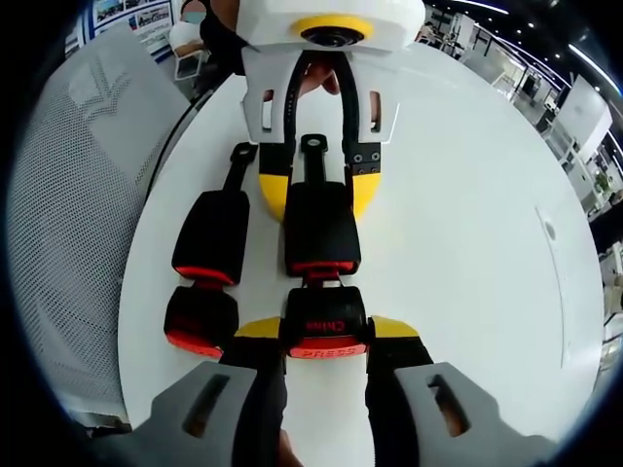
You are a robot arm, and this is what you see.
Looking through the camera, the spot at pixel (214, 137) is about 223 millimetres away.
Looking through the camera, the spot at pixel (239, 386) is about 50 millimetres away.
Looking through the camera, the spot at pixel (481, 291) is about 149 millimetres away.
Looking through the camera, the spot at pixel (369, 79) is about 91 millimetres away.
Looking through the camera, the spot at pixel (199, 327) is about 100 millimetres away.
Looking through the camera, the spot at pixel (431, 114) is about 289 millimetres away.
